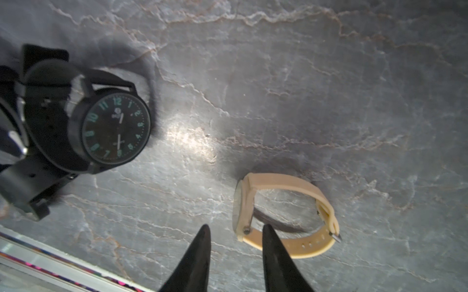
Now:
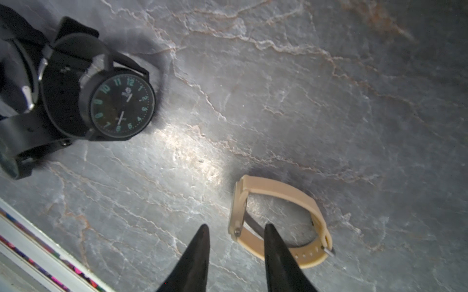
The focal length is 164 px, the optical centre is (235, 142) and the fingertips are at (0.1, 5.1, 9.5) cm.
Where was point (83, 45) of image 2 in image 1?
[55, 72]
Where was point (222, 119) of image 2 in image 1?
[225, 115]
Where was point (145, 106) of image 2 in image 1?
[140, 122]
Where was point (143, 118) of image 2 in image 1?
[142, 134]
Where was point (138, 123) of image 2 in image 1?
[138, 141]
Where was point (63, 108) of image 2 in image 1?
[57, 144]
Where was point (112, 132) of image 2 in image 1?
[114, 158]
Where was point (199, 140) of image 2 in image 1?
[205, 142]
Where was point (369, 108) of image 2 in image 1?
[386, 64]
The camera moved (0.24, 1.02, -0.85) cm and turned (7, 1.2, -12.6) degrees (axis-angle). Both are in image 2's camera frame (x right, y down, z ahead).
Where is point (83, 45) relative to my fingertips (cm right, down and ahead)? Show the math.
Same point in image 1: (55, 72)
Lens distortion: small, but non-square pixels can throw off triangulation
Estimated depth: about 10.4 cm
Right of the camera: about -9.6 cm
Down from the camera: about -5.7 cm
Offset = (right, down, depth) - fingertips = (-9.6, -5.7, 10.4) - (0.1, 5.1, 9.5) = (-9.7, -10.8, 0.9) cm
Would closing now pinch that exact spot? no
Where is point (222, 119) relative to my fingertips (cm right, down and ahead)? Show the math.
Same point in image 1: (225, 115)
Lens distortion: small
Without the rotation = (225, 115) rotated by (-7, -1.2, 12.6) degrees = (226, 133)
Disparity in y = 133 - 119 = 14 px
Pixels from centre = 133 - 142 = -9 px
Depth = (focal length * move down - pixels from centre * move ahead) / disparity = (164 * 1.02 - (-9) * (-0.85)) / 14 = (167.28 - 7.65) / 14 = 159.63 / 14 = 11.4 cm
Right of the camera: about -0.8 cm
Down from the camera: about -1.4 cm
Offset = (right, down, depth) - fingertips = (-0.8, -1.4, 11.4) - (0.1, 5.1, 9.5) = (-0.9, -6.5, 1.9) cm
Would closing now pinch that exact spot? no
